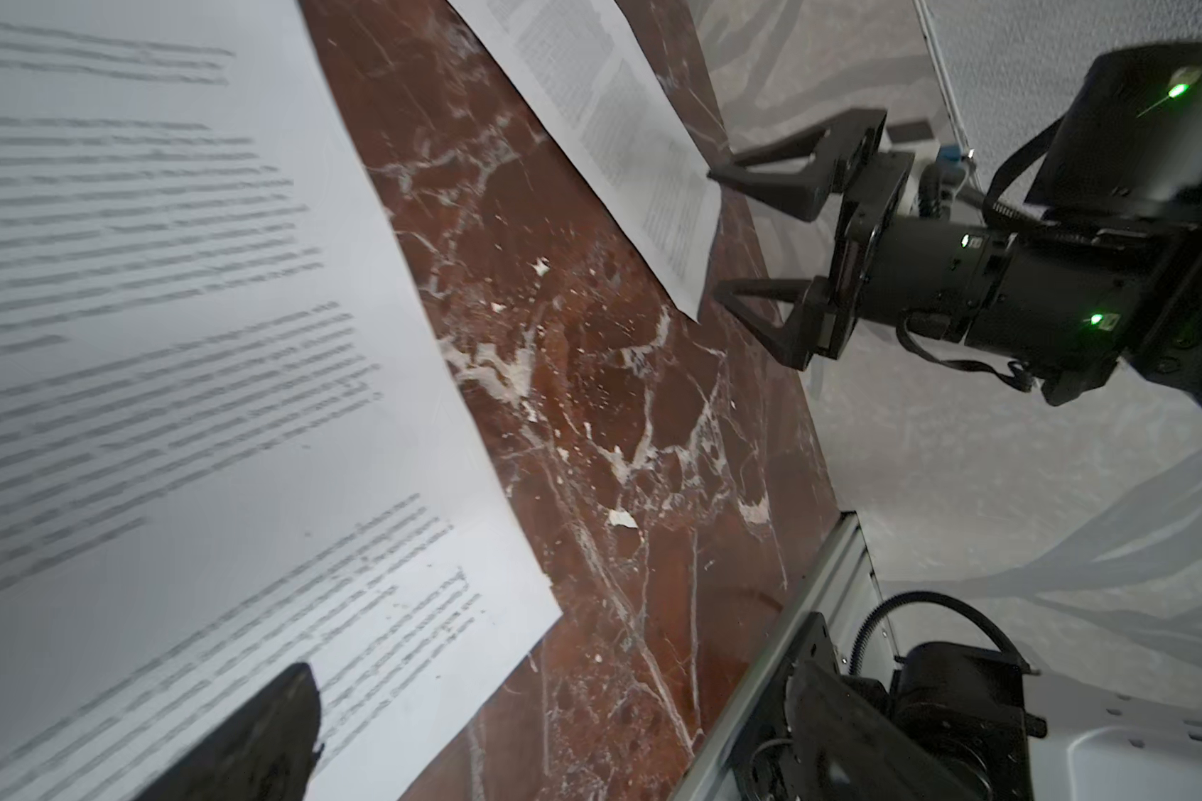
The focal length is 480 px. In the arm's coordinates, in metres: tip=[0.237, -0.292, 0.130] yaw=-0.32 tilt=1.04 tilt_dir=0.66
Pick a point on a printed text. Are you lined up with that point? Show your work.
Printed text: at (143, 367)
Spot straight below the gripper: (328, 649)
Offset right in the image: about -0.069 m
Offset up in the image: about 0.082 m
Image right, in the arm's axes = (cos(yaw), sin(yaw)) = (cos(-0.32), sin(-0.32)) = (0.949, -0.315)
Image up, in the arm's axes = (-sin(yaw), cos(yaw)) = (0.315, 0.949)
Move = offset right * image right + offset up * image up = -0.069 * (0.949, -0.315) + 0.082 * (0.315, 0.949) = (-0.040, 0.100) m
Goal = tip + move = (0.237, -0.292) + (-0.040, 0.100) = (0.197, -0.192) m
Distance to move = sqrt((-0.040)^2 + 0.100^2) = 0.108 m
Lined up (within 0.02 m)? 0.108 >= 0.02, so no
